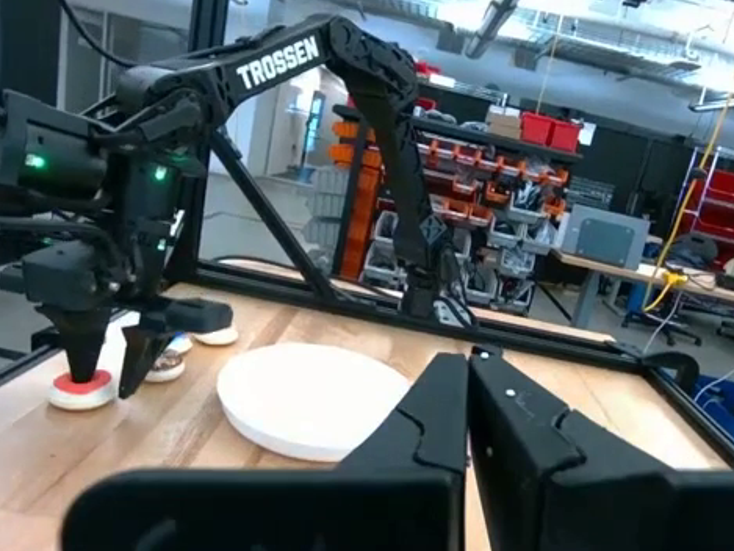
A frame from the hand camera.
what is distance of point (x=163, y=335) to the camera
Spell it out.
forty-three centimetres

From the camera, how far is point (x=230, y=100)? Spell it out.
forty-five centimetres

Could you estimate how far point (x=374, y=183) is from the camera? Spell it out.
two hundred forty-four centimetres

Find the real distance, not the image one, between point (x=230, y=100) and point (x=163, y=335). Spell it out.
twenty-one centimetres

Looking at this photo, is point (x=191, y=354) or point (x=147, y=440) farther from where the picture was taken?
point (x=191, y=354)

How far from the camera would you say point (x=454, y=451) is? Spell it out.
six centimetres

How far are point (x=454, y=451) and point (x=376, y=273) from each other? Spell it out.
two hundred thirty-six centimetres

